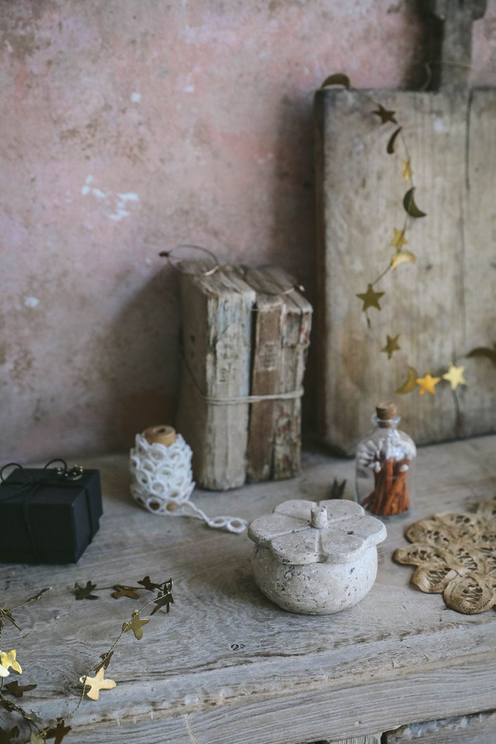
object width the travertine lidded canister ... 3.9 in
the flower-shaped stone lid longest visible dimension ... 4.1 in
